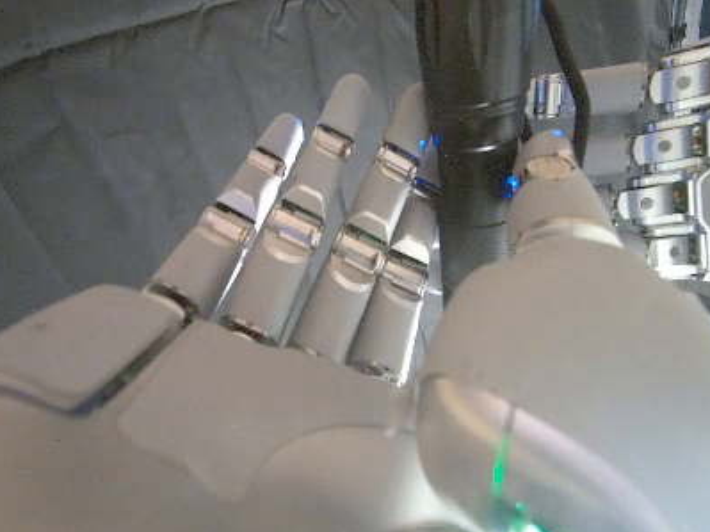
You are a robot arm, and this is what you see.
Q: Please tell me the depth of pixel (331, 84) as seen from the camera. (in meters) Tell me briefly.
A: The range from the camera to pixel (331, 84) is 0.545 m.
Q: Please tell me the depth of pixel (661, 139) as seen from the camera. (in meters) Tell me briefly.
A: The range from the camera to pixel (661, 139) is 0.167 m.
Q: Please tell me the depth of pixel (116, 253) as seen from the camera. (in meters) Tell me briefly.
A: The range from the camera to pixel (116, 253) is 0.498 m.
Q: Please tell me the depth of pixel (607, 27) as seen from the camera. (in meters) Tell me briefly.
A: The range from the camera to pixel (607, 27) is 0.735 m.
